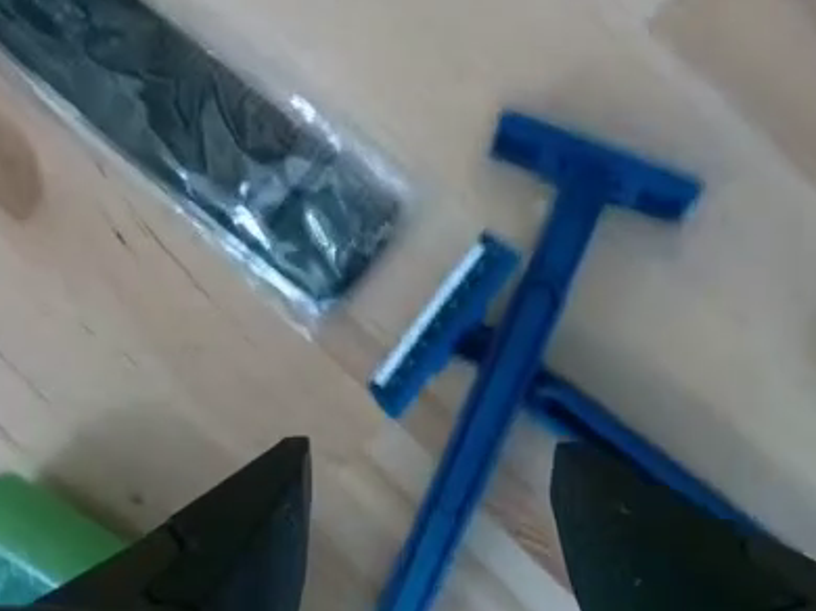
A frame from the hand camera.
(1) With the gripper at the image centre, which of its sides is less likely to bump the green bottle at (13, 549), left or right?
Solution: Right.
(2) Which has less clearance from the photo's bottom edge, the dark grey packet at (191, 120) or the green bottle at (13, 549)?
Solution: The green bottle.
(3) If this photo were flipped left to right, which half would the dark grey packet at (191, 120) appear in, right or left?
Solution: Right.
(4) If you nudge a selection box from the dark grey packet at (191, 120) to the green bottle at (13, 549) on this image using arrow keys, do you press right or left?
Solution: Left.
